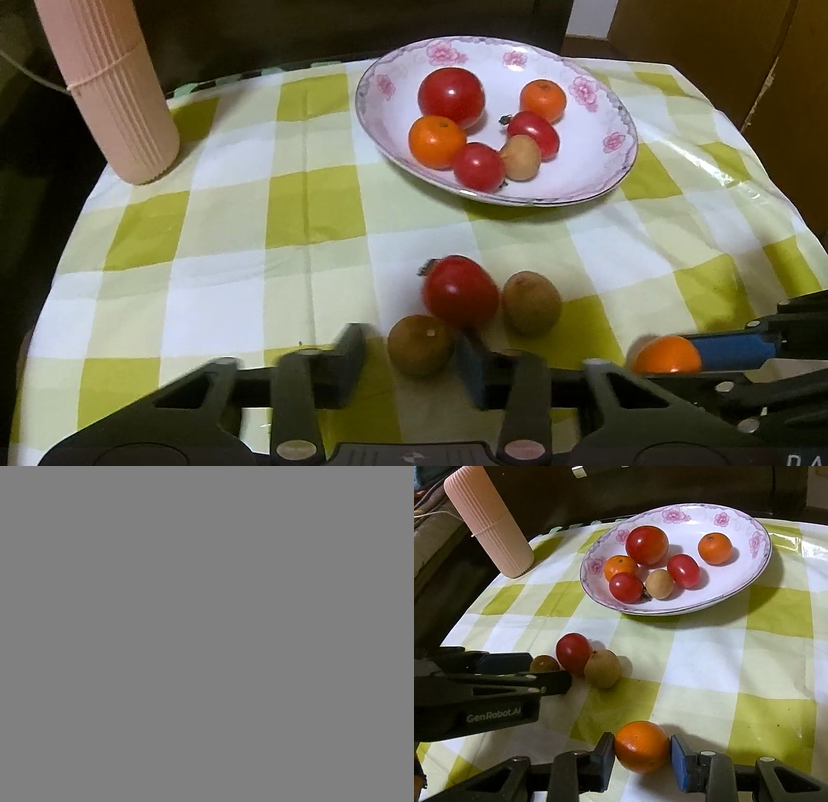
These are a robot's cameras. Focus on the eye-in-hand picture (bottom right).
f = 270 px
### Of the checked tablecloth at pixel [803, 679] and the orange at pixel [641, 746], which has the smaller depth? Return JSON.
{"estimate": "orange"}

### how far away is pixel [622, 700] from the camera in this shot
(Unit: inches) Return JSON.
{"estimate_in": 7.8}

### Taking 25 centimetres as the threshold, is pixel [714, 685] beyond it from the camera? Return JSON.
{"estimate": false}

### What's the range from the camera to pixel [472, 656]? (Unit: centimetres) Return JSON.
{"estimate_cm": 19.9}

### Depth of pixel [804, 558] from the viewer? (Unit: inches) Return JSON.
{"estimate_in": 8.8}

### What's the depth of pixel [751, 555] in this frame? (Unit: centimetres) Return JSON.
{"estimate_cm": 22.8}

